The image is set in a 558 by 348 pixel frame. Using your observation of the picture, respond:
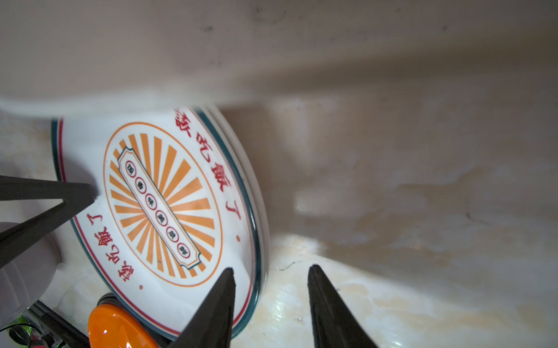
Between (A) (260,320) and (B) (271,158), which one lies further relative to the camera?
(A) (260,320)

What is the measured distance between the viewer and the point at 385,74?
0.076m

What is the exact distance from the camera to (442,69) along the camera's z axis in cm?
6.9

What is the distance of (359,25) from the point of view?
7.5 cm

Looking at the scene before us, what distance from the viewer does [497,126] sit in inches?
2.64

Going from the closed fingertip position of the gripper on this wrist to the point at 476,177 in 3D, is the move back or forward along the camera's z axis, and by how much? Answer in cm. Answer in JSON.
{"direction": "back", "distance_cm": 2.2}

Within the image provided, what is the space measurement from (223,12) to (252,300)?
0.135 m

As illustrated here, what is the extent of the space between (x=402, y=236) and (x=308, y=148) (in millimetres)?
56

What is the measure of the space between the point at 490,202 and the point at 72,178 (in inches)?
10.13

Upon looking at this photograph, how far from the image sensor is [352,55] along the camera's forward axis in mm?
79

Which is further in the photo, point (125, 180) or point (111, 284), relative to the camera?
point (111, 284)

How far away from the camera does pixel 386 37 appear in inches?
2.87

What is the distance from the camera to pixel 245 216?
0.096 meters

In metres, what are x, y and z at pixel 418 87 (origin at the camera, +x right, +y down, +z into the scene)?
(0.055, -0.028, 0.073)

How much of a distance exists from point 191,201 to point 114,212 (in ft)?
0.289

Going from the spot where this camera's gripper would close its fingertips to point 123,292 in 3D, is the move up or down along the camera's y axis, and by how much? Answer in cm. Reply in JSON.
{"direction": "down", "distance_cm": 4.8}

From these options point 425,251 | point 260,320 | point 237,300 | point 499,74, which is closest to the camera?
point 499,74

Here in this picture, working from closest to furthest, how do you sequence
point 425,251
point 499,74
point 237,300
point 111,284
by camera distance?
point 499,74
point 425,251
point 237,300
point 111,284

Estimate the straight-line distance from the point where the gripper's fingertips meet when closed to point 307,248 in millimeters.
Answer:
26

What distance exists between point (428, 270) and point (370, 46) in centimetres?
9.3

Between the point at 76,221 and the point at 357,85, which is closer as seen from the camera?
the point at 357,85

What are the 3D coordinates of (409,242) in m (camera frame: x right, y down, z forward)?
(0.061, 0.032, 0.087)

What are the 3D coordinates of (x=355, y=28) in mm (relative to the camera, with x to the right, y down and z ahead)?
(33, -50, 76)

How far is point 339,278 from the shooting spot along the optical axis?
4.15 inches

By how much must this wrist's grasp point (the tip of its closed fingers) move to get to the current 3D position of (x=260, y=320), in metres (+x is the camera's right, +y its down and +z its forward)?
(-0.007, 0.052, 0.044)

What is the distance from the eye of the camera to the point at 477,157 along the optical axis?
71 millimetres

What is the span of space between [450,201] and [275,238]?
0.274 ft
